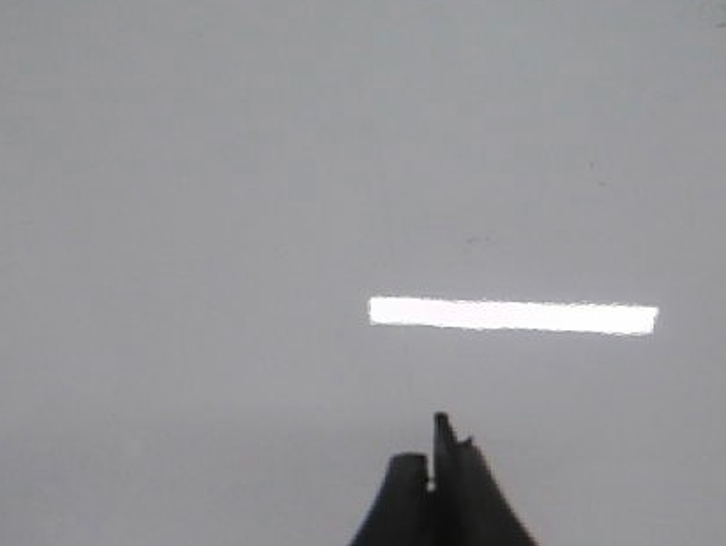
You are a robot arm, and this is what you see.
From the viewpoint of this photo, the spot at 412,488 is 10.0 centimeters away.
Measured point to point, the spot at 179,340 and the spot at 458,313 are 10.7 centimeters apart.
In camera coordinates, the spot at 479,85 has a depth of 34.1 centimeters.
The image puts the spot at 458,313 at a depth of 33.0 centimeters.
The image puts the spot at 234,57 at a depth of 35.2 centimeters.
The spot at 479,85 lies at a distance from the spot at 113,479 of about 20.5 centimeters.
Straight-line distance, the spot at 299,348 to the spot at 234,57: 11.9 centimeters.
